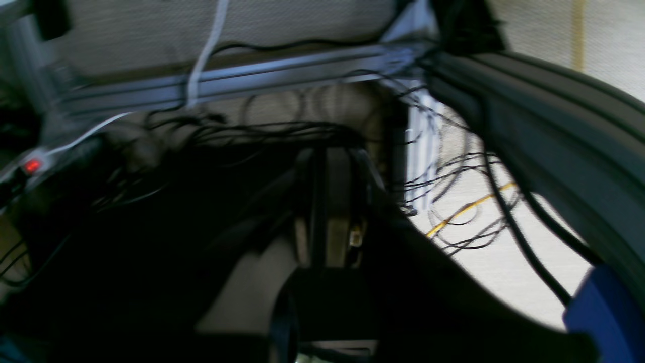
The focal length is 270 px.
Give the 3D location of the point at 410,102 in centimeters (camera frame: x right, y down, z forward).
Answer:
(16.9, -16.8, 55.8)

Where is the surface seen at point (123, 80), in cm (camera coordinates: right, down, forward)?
(-45.5, -23.1, 60.5)

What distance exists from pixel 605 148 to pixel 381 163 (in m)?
0.55

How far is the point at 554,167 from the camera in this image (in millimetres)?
176

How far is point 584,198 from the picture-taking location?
0.504 ft

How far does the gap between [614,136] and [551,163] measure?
4.0 centimetres

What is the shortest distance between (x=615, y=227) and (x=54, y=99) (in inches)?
35.80

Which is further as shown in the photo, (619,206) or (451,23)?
(451,23)

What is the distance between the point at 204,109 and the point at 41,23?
0.35 m

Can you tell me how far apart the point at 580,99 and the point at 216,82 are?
590 mm

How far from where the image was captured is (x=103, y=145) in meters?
0.71

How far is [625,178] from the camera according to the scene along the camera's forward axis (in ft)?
0.43

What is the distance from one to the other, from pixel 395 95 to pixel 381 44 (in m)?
0.11

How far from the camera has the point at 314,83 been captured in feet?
1.84

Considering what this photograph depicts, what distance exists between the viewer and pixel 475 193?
0.71 meters

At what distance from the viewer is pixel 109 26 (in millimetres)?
570

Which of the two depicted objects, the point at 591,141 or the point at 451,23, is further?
the point at 451,23

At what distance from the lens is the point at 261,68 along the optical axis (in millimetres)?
558

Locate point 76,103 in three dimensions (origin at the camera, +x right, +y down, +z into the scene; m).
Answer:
(-0.568, -0.183, 0.612)

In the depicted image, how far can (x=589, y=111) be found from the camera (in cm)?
16.4

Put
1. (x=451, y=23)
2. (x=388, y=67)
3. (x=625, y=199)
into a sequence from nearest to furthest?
1. (x=625, y=199)
2. (x=451, y=23)
3. (x=388, y=67)

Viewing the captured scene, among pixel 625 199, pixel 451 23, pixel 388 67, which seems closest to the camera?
pixel 625 199

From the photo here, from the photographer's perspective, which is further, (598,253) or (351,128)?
(351,128)
